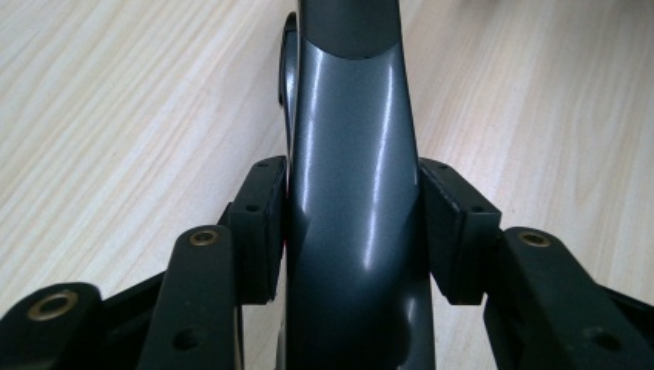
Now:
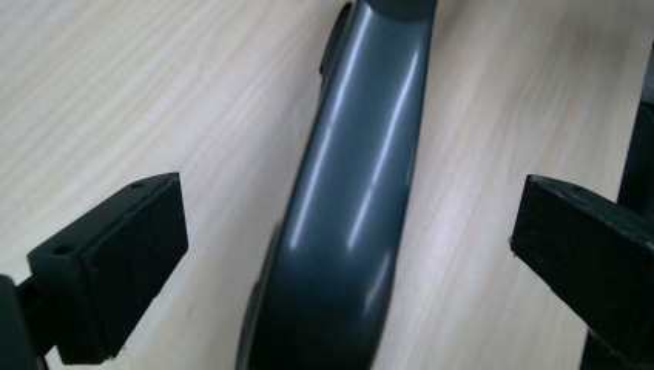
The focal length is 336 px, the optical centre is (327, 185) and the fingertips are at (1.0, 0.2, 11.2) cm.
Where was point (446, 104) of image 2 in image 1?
[494, 121]
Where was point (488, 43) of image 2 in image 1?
[533, 41]
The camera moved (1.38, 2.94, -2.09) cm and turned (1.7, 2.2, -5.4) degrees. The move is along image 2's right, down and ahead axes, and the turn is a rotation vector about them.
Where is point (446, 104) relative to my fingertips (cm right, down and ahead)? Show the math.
Match in image 1: (494, 121)
Lens distortion: small
With the camera's turn undone = (494, 121) rotated by (-1.7, -2.2, 5.4) degrees = (482, 147)
Disparity in y = 147 - 104 = 43 px
Pixels from centre = 147 - 185 = -38 px
Depth = (focal length * move down - pixels from centre * move ahead) / disparity = (336 * 2.94 - (-38) * (-2.09)) / 43 = (987.84 - 79.42) / 43 = 908.42 / 43 = 21.1 cm
Right of the camera = (x - centre x) * depth / focal length = (446 - 327) * 21.1 / 336 = 7.5 cm
Down from the camera = (y - centre y) * depth / focal length = (104 - 185) * 21.1 / 336 = -5.1 cm
From the fingertips = (right, down, depth) - fingertips = (7.5, -5.1, 21.1) - (1.0, 0.2, 11.2) = (6.5, -5.3, 9.9) cm
Between the fingers? no
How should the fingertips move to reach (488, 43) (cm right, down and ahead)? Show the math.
Match in image 1: (533, 41)
Lens distortion: small
With the camera's turn undone = (533, 41) rotated by (-1.7, -2.2, 5.4) degrees = (525, 74)
Disparity in x = 525 - 488 = 37 px
Pixels from centre = 525 - 327 = 198 px
Depth = (focal length * move right - pixels from centre * move ahead) / disparity = (336 * 1.38 - 198 * (-2.09)) / 37 = (463.68 - (-413.82)) / 37 = 877.5 / 37 = 23.7 cm
Right of the camera ~ 11.5 cm
Down from the camera ~ -10.1 cm
From the fingertips = (right, down, depth) - fingertips = (11.5, -10.1, 23.7) - (1.0, 0.2, 11.2) = (10.5, -10.3, 12.5) cm
Between the fingers? no
